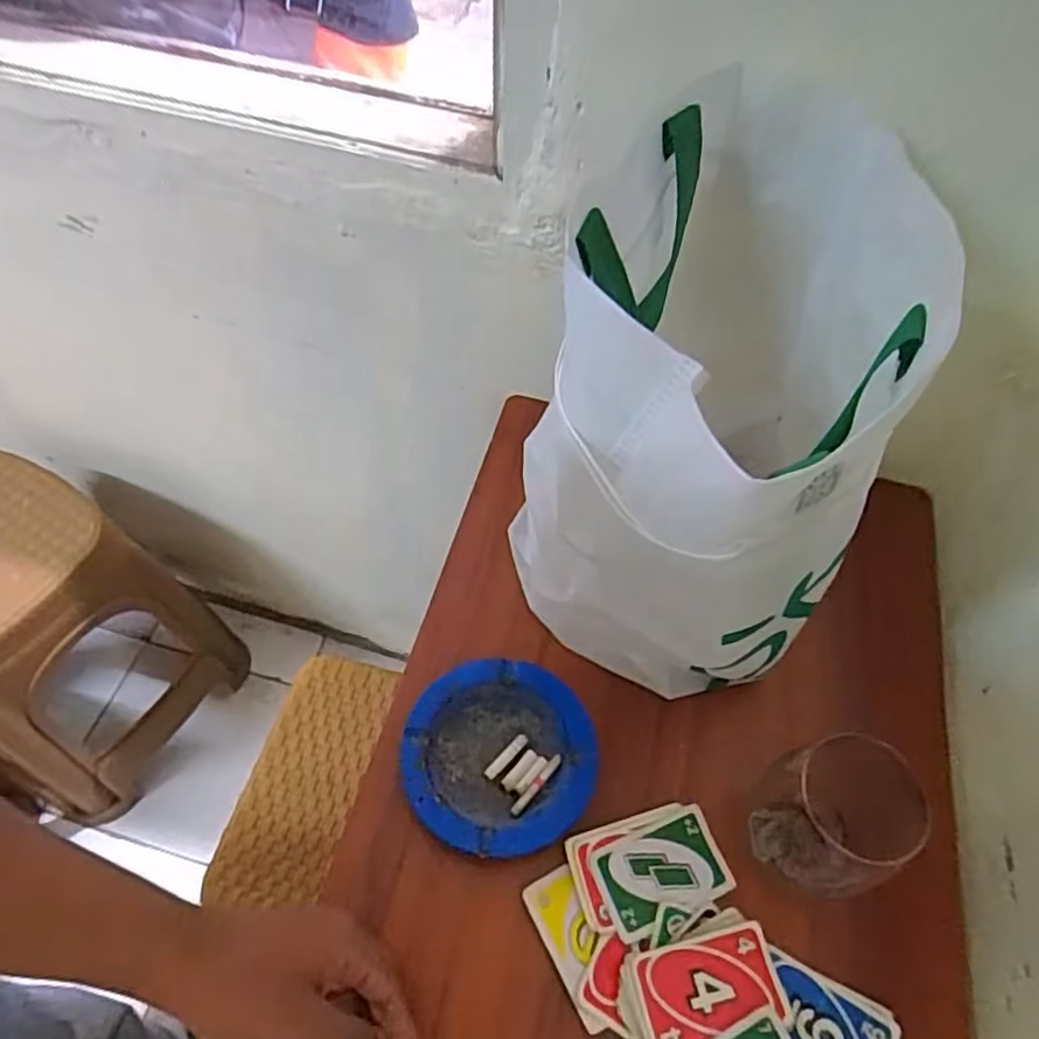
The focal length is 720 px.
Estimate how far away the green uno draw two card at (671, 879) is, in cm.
46.7
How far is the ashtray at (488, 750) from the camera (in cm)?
49.7
